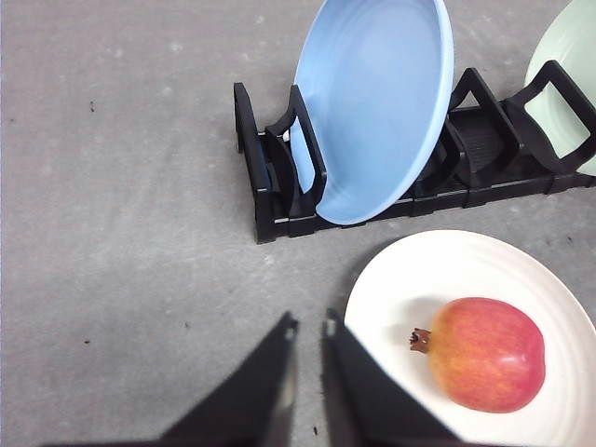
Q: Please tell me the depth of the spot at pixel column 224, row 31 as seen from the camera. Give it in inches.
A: About 21.0 inches
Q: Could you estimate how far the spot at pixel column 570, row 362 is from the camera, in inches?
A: About 13.5 inches
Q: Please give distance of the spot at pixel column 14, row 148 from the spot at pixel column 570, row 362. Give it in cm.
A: About 53.1 centimetres
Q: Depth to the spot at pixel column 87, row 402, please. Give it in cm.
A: About 29.9 centimetres
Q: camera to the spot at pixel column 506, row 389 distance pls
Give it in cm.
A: About 26.5 centimetres
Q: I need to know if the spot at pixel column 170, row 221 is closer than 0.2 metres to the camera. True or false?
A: False
